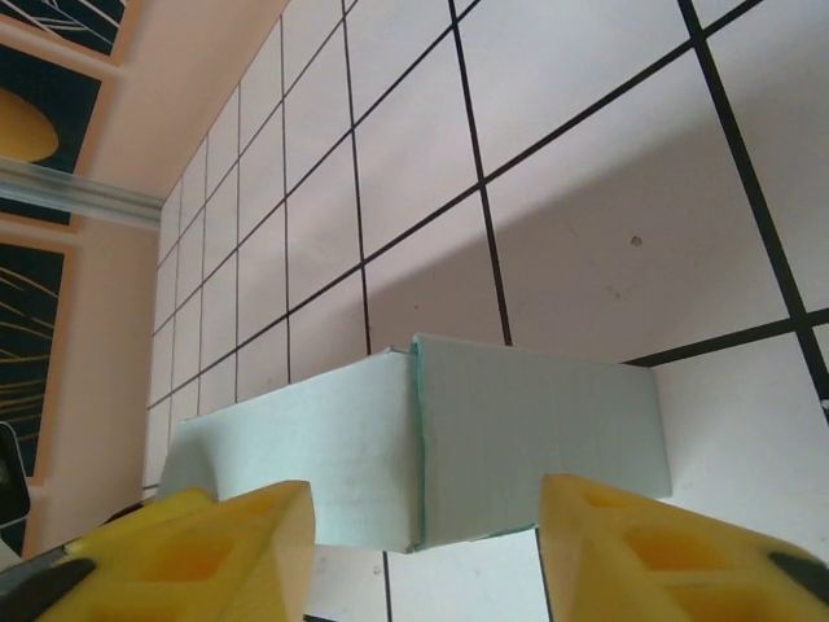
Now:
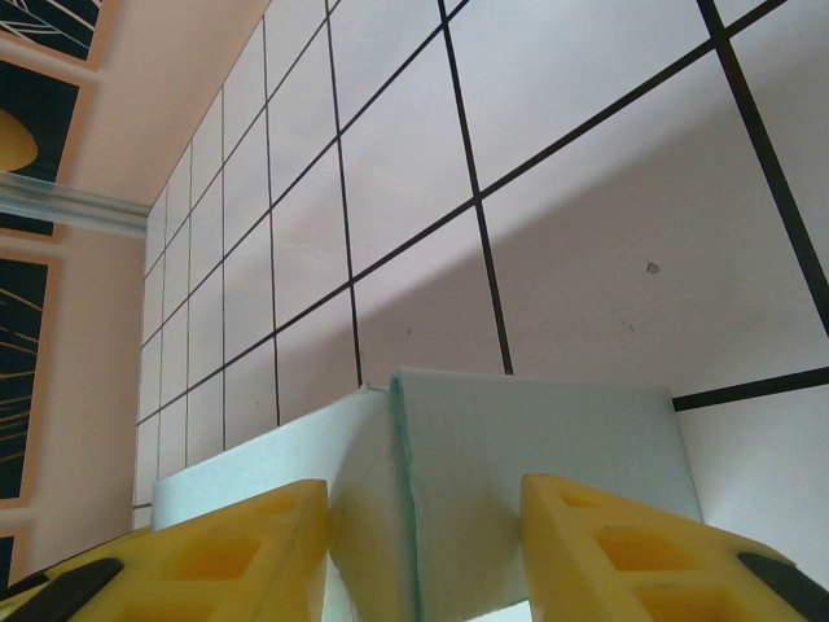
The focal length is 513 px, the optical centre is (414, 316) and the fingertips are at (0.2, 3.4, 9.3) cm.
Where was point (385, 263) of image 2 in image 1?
[395, 245]
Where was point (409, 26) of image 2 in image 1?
[421, 27]
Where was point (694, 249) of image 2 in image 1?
[673, 223]
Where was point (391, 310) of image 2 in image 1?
[400, 288]
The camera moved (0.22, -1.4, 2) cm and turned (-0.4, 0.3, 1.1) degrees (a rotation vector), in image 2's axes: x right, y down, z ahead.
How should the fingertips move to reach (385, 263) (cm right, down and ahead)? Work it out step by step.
Match in image 1: (395, 245)
Lens distortion: small
Without the rotation = (395, 245) rotated by (0.4, -0.3, -1.1) degrees = (391, 242)
Shift in y = 242 - 263 = -21 px
Pixels from centre = 242 - 316 = -74 px
Depth = (focal length * move down - pixels from centre * move ahead) / shift = (513 * (-1.4) - (-74) * 2) / (-21) = (-718.2 - (-148)) / (-21) = -570.2 / (-21) = 27.2 cm
Right of the camera = (x - centre x) * depth / focal length = (385 - 414) * 27.2 / 513 = -1.5 cm
Down from the camera = (y - centre y) * depth / focal length = (263 - 316) * 27.2 / 513 = -2.8 cm
Offset = (right, down, depth) - fingertips = (-1.5, -2.8, 27.2) - (0.2, 3.4, 9.3) = (-1.7, -6.2, 17.9) cm
Is that point where the fingertips would close? no
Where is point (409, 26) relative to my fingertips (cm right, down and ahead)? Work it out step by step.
Match in image 1: (421, 27)
Lens distortion: small
Without the rotation = (421, 27) rotated by (0.4, -0.3, -1.1) degrees = (413, 22)
Shift in x = 413 - 409 = 4 px, too small to triangulate
Depth by eye ≈ 27.4 cm
Right of the camera = (x - centre x) * depth / focal length = (409 - 414) * 27.4 / 513 = -0.3 cm
Down from the camera = (y - centre y) * depth / focal length = (26 - 316) * 27.4 / 513 = -15.5 cm
Offset = (right, down, depth) - fingertips = (-0.3, -15.5, 27.4) - (0.2, 3.4, 9.3) = (-0.5, -18.9, 18.1) cm
Is that point where the fingertips would close? no
